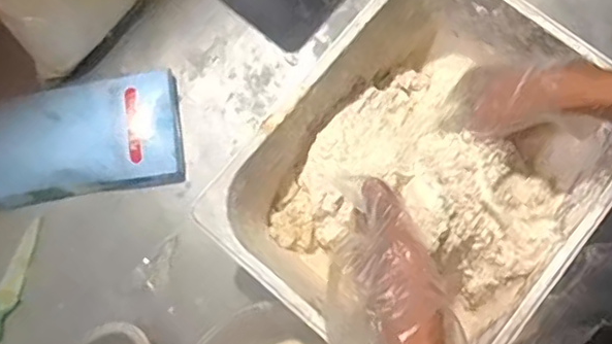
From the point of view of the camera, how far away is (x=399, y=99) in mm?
634

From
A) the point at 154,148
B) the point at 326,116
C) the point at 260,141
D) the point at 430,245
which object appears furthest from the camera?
the point at 154,148

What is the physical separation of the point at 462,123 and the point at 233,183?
0.655ft

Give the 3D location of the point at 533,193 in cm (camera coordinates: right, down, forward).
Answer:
(20.8, 2.0, 54.7)

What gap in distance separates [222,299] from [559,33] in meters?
0.42

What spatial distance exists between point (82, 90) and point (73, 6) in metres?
0.09

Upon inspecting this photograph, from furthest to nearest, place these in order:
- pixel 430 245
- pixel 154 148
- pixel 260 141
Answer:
pixel 154 148
pixel 260 141
pixel 430 245

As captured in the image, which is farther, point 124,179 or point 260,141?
point 124,179

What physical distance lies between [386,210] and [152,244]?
0.33 meters

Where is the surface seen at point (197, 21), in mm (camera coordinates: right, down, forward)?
(-121, -172, 709)

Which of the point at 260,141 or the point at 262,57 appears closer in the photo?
the point at 260,141

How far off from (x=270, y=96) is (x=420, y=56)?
0.17 meters

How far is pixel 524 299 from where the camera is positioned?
471mm

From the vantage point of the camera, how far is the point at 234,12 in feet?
2.32

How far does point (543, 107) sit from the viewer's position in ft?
1.50

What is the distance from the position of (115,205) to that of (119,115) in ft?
0.31

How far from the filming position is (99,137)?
2.154 feet

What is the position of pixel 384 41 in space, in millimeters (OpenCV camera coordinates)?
(76, -126, 584)

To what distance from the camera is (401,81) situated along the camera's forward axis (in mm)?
634

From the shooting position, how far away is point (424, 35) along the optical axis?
0.62 metres

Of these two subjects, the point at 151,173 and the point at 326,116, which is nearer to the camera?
the point at 326,116

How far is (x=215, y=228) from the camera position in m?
0.52

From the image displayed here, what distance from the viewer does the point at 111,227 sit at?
67.7 cm
